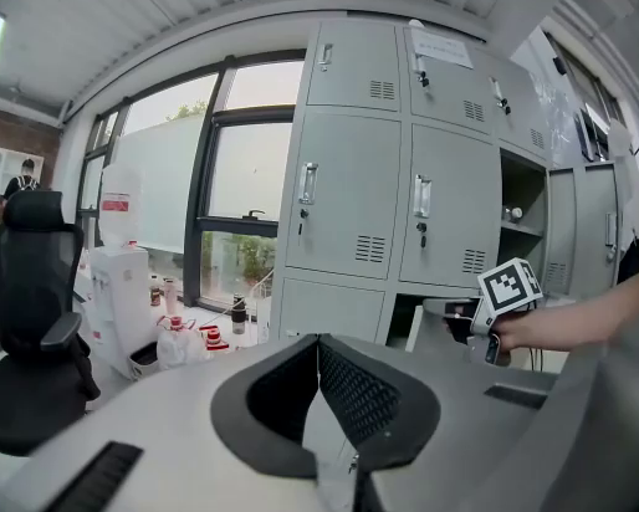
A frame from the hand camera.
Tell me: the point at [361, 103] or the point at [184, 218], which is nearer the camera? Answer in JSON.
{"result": "point at [361, 103]"}
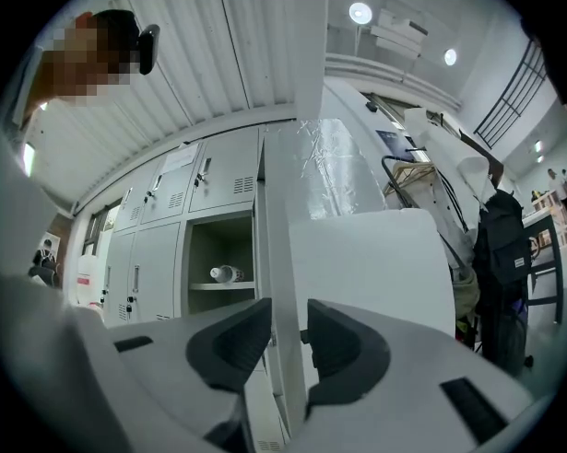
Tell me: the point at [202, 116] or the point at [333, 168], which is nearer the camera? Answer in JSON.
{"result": "point at [333, 168]"}
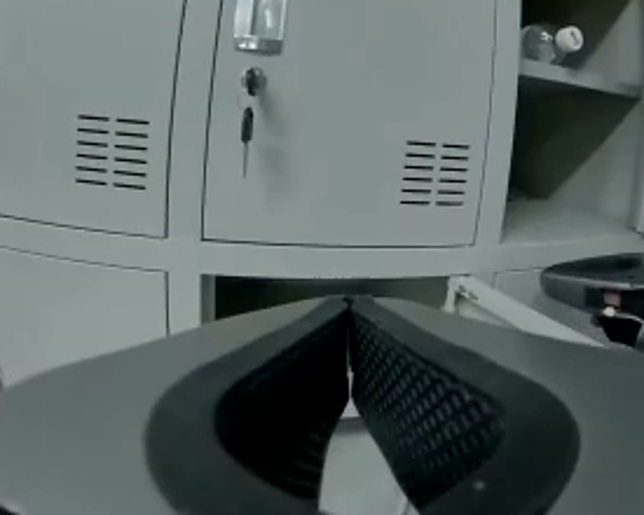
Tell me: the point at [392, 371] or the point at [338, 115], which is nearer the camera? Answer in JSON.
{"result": "point at [392, 371]"}
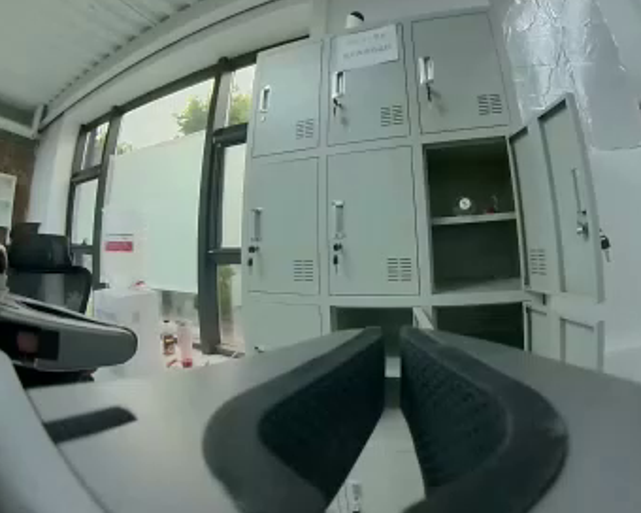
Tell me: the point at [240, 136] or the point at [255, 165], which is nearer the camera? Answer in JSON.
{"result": "point at [255, 165]"}
